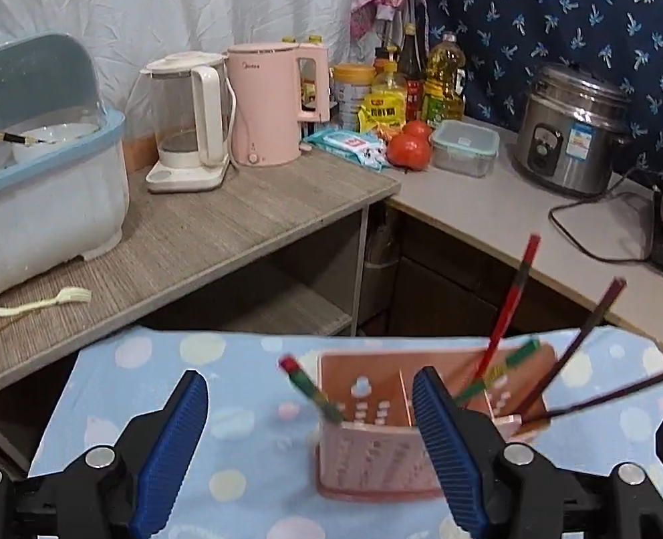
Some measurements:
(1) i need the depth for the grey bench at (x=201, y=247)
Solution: About 543 millimeters from the camera.
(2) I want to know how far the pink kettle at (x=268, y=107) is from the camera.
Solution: About 702 millimeters from the camera.
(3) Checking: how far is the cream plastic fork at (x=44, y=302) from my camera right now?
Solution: 425 millimeters, roughly.
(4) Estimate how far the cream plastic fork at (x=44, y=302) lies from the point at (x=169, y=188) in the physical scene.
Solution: Roughly 313 millimeters in a straight line.
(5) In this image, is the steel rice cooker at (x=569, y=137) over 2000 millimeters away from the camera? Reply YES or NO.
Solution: NO
